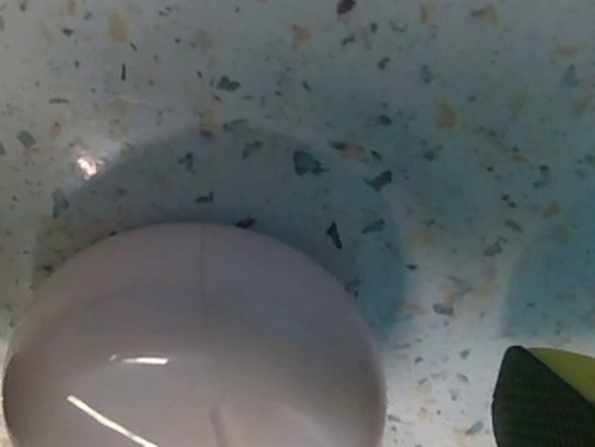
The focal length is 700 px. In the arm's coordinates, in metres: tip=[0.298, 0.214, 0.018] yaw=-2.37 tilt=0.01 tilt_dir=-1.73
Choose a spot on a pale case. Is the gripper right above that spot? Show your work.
Pale case: pixel (195, 380)
Going straight down, the gripper lands at: (228, 382)
Offset right in the image ≈ -0.004 m
Offset up in the image ≈ 0.012 m
Image right, in the arm's axes = (cos(yaw), sin(yaw)) = (cos(-2.37), sin(-2.37)) = (-0.717, -0.697)
Image up, in the arm's axes = (-sin(yaw), cos(yaw)) = (0.697, -0.717)
Move = offset right × image right + offset up × image up = -0.004 × (-0.717, -0.697) + 0.012 × (0.697, -0.717) = (0.011, -0.006) m
Goal = tip + move = (0.298, 0.214) + (0.011, -0.006) = (0.309, 0.208) m
Length of the move = √(0.011² + (-0.006)²) = 0.013 m
Lined up (within 0.02 m)? 0.013 < 0.02, so yes
